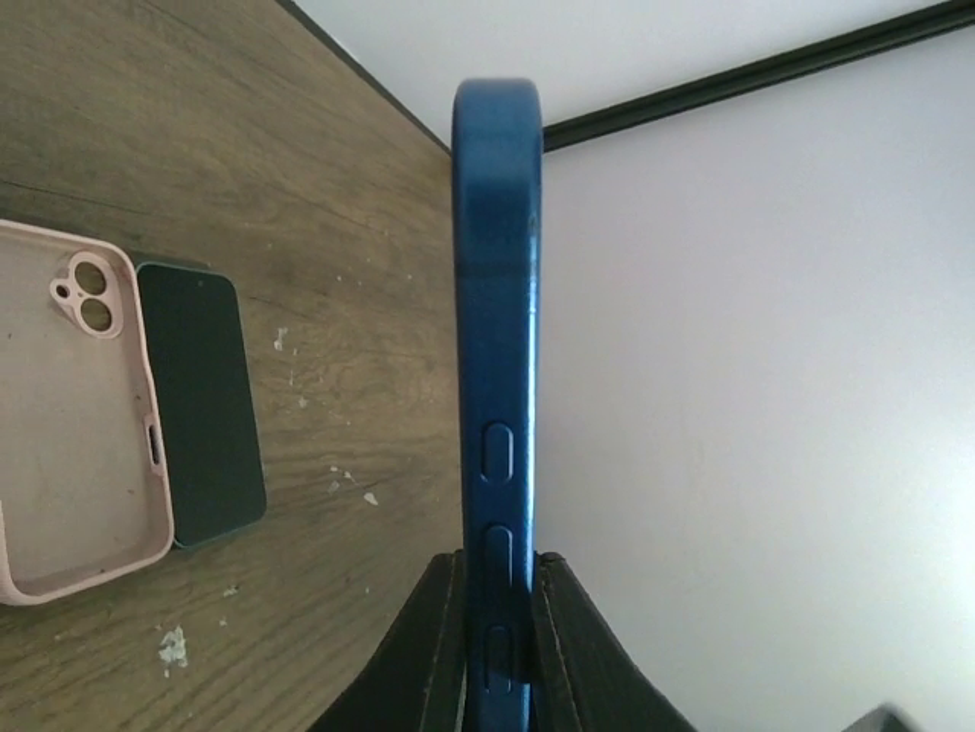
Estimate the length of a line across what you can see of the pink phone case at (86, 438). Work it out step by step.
Physical size ≈ 15.5 cm
Edges: (86, 238), (86, 587)
Size in pixels = 587 - 238 = 349 px
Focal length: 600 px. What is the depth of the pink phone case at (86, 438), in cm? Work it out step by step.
Depth = focal length · physical size / size in pixels = 600 · 15.5 / 349 = 26.6 cm
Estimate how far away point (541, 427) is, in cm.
91.5
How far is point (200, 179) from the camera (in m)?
0.364
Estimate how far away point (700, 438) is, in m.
0.851
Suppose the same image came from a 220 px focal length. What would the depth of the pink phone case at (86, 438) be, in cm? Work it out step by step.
Depth = focal length · physical size / size in pixels = 220 · 15.5 / 349 = 9.8 cm
